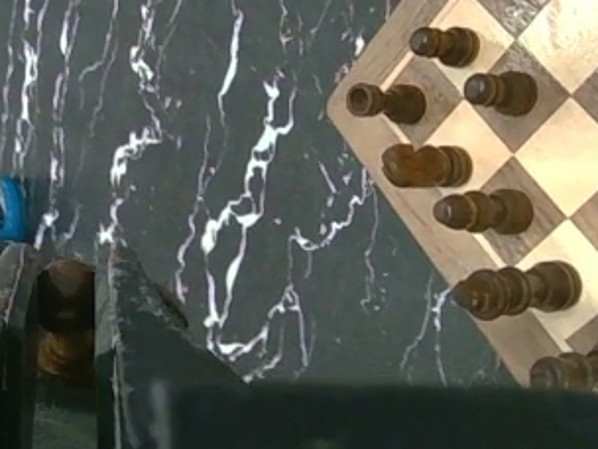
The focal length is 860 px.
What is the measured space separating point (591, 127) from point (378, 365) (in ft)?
0.502

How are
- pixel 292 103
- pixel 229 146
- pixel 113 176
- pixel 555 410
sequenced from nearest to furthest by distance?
1. pixel 555 410
2. pixel 292 103
3. pixel 229 146
4. pixel 113 176

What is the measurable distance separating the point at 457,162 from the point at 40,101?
0.408 metres

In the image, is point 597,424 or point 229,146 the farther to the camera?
point 229,146

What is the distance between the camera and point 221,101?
493 millimetres

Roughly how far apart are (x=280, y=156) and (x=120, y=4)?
0.625 feet

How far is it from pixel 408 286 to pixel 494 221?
0.301ft

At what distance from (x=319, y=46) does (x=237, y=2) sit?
73 mm

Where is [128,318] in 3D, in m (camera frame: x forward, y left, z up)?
(0.103, 0.021, -0.011)

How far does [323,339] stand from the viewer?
440mm

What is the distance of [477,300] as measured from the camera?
0.949 feet

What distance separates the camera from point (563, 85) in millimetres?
322

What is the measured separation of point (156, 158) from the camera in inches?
21.15

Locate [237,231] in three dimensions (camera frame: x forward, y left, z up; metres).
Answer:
(0.485, 0.036, -0.004)

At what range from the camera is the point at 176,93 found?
1.716 ft

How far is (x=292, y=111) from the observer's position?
0.452 metres

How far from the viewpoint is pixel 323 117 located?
1.434 ft

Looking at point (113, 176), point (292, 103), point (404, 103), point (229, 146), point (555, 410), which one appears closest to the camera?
point (555, 410)

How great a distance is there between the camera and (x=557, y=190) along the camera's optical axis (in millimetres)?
325

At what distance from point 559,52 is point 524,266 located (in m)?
0.078

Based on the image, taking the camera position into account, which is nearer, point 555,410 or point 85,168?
point 555,410

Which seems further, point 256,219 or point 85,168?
point 85,168

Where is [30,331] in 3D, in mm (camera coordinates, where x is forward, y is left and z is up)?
(110, 36, -14)
